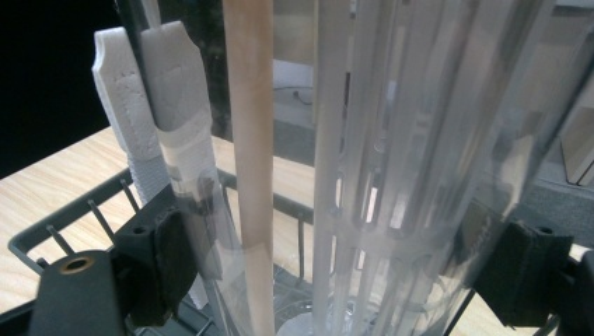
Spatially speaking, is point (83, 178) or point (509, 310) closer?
point (509, 310)

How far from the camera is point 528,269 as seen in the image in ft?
0.217

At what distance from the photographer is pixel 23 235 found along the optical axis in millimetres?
141

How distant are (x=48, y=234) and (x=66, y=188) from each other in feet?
0.701

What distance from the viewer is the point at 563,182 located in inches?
50.35

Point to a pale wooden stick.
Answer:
(251, 161)

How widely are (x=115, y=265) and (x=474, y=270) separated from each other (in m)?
0.085

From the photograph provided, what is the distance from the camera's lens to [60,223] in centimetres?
15.4

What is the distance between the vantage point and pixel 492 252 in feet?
0.245

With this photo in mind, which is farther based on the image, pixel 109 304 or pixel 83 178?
pixel 83 178

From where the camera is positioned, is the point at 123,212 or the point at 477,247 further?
the point at 123,212

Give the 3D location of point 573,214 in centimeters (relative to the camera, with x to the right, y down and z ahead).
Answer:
(104.7, 17.9, 114.3)

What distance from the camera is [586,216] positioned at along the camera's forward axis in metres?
1.139

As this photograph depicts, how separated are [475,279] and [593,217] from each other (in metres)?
1.501

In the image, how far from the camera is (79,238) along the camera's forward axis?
270 mm

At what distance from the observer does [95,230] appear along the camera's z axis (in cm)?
27.7

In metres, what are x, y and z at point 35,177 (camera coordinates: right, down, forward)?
(-0.296, 0.011, 0.342)

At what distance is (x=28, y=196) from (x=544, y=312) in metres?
0.417

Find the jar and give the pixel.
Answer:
(392, 174)
